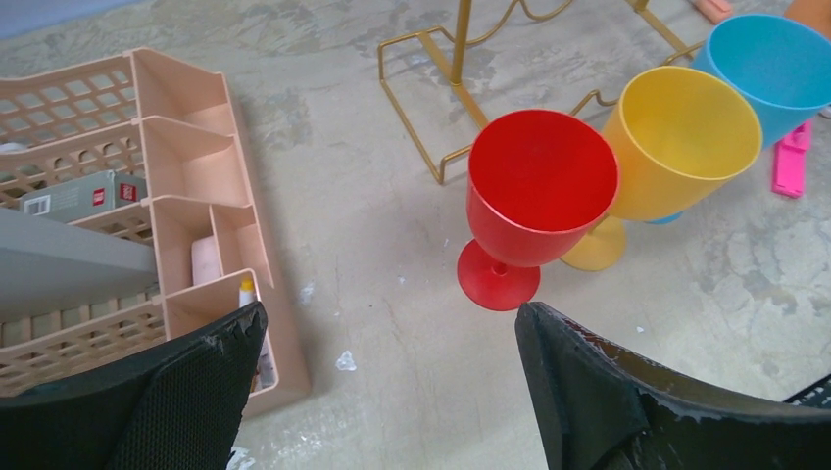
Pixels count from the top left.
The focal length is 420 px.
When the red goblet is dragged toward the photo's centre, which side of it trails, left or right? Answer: Right.
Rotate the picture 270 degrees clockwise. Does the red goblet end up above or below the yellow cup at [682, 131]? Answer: Below.
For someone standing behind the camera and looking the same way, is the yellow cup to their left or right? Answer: Right.
